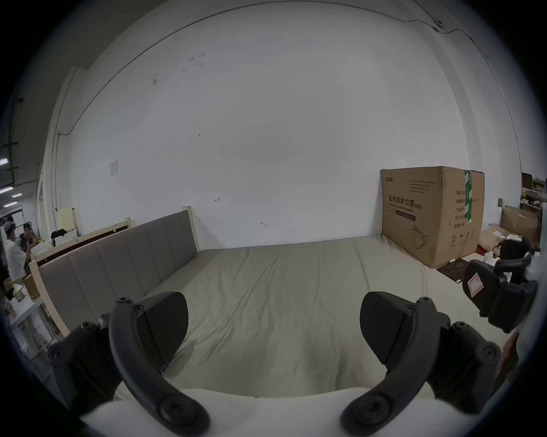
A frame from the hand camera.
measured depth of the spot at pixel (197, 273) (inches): 34
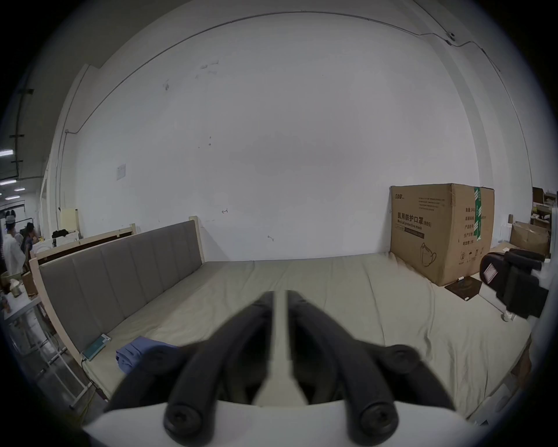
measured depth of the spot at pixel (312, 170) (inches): 43
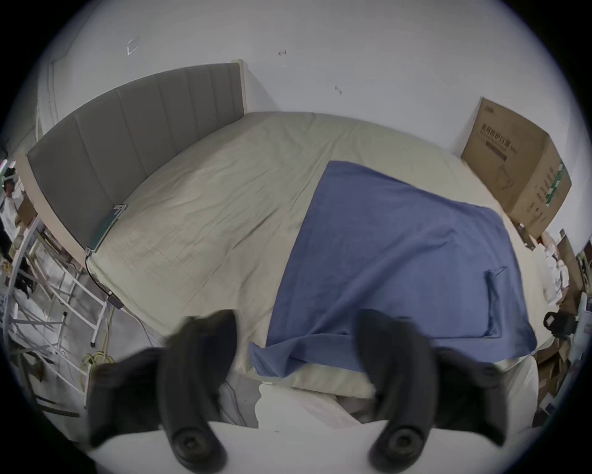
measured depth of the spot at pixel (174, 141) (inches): 20
